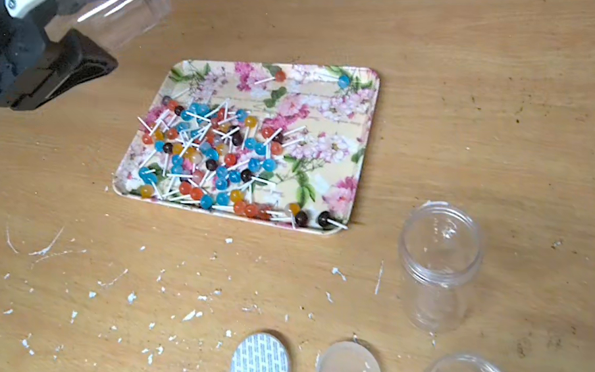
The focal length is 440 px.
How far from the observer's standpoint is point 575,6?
53.4 cm

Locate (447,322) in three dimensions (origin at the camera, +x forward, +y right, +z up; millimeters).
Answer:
(372, 117, -100)

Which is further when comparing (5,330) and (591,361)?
(5,330)

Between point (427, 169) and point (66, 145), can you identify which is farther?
point (66, 145)

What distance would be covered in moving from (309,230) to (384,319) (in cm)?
10.2

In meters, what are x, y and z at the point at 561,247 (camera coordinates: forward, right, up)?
(0.409, 0.224, -0.048)

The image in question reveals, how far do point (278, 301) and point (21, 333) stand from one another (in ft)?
0.955

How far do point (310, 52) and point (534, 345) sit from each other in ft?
1.285

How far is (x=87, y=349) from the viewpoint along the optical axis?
44.2 cm

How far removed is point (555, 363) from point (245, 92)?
41.2 cm

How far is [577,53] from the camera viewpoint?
50.3cm

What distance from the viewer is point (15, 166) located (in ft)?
1.955

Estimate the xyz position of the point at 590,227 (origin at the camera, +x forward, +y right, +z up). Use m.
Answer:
(0.414, 0.250, -0.032)

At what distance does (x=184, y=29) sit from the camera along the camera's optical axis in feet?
2.204

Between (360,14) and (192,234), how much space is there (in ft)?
1.167

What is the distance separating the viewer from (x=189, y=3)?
0.702 m

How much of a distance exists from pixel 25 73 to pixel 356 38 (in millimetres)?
428

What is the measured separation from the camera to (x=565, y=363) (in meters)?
0.368

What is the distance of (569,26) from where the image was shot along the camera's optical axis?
1.714 ft

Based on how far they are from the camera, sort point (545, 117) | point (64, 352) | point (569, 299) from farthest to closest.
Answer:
point (545, 117)
point (64, 352)
point (569, 299)

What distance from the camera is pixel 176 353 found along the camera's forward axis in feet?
1.394

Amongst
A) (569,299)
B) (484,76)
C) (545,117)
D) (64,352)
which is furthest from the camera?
(484,76)

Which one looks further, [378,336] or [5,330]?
[5,330]
